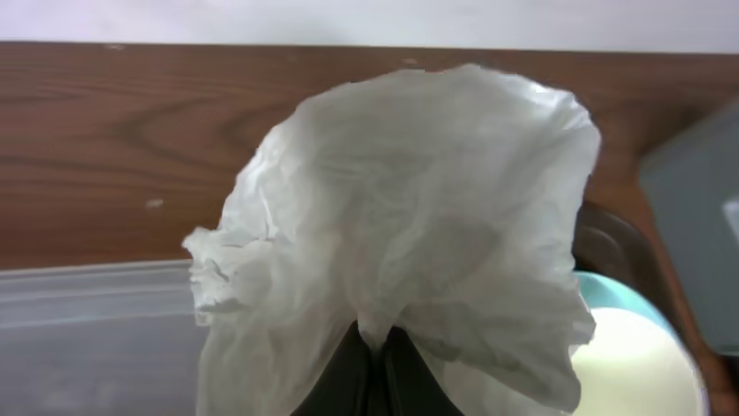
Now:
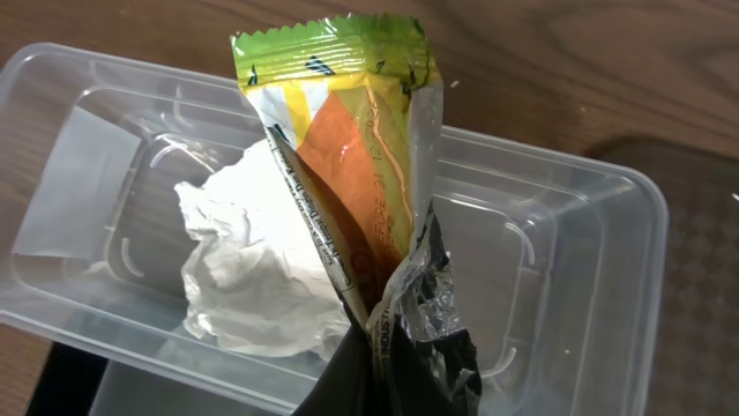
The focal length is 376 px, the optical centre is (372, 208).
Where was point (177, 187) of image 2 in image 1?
out of view
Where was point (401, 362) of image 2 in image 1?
on the gripper
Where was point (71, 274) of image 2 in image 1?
out of view
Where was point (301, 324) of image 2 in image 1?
out of view
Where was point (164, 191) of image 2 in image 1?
out of view
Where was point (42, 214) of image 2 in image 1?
out of view
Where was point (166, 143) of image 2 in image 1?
out of view
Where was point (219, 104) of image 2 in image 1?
out of view
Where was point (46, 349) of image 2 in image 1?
out of view
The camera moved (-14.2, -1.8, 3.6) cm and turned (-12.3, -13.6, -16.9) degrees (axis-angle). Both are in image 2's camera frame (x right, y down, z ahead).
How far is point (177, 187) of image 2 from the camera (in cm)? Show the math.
Same point in image 1: out of view, so can't triangulate
Estimated depth ≈ 25.9 cm
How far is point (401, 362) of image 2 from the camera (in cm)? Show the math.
Same point in image 1: it moves with the camera, so can't triangulate
Estimated depth ≈ 7.0 cm
